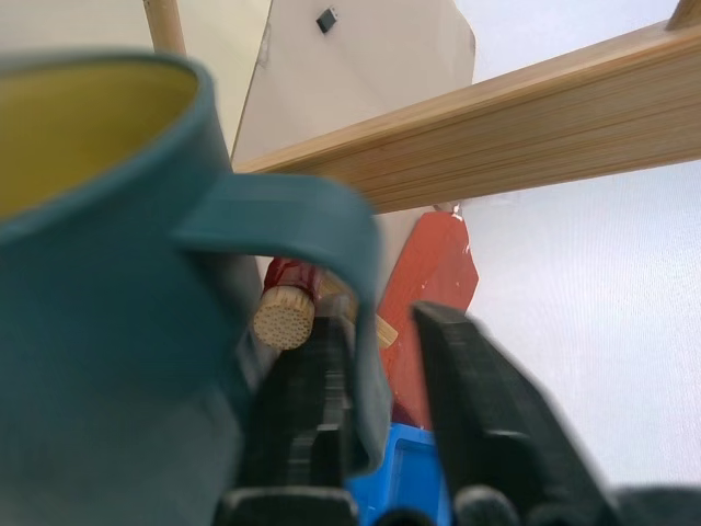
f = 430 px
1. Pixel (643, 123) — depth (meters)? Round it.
~0.09 meters.
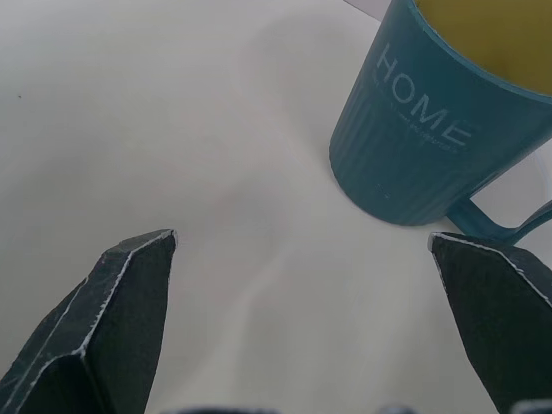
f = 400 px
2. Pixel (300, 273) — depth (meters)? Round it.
~0.17 meters.
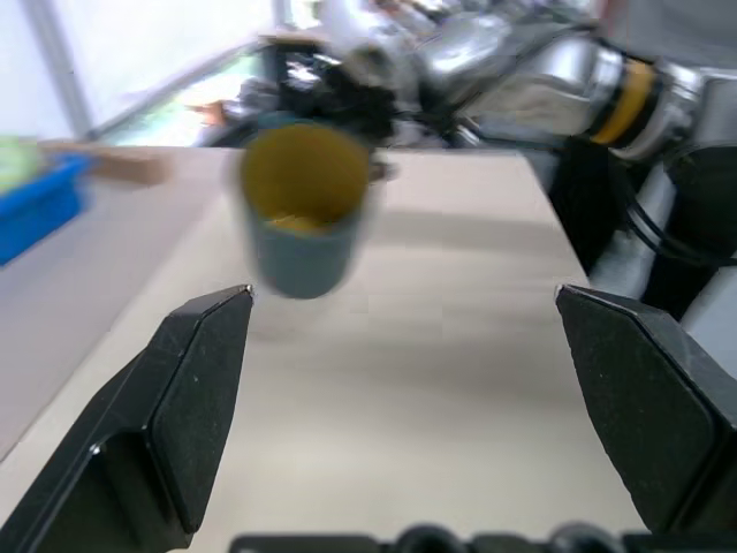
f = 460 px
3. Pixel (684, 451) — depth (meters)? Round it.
~0.06 meters.
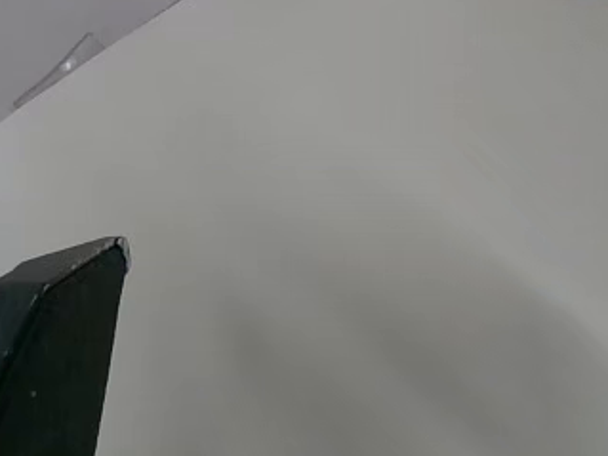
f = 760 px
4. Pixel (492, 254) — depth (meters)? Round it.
~0.20 meters.
